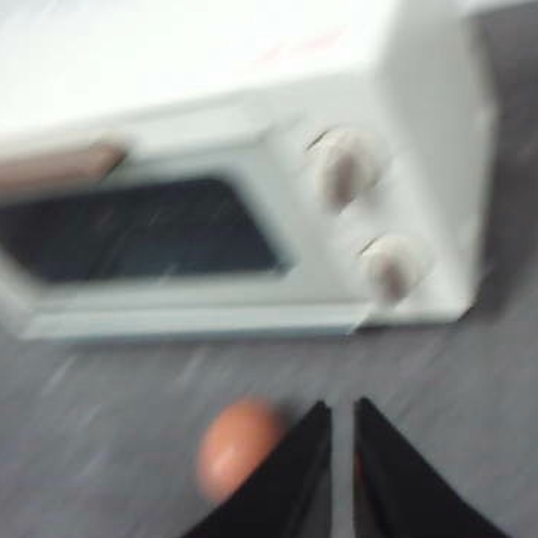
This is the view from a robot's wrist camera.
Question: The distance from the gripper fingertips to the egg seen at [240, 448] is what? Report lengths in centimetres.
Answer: 27.3 cm.

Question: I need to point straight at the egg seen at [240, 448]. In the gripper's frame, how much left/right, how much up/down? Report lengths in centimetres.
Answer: Left: 5.6 cm; down: 16.4 cm.

